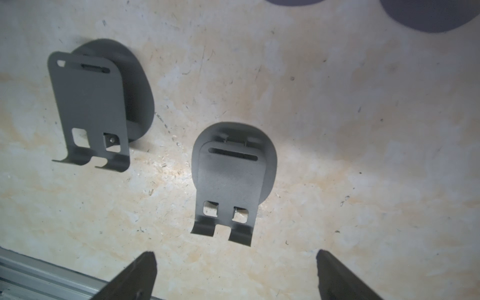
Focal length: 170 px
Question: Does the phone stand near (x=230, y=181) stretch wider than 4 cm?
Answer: Yep.

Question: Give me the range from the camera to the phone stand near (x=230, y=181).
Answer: 5.9 in.

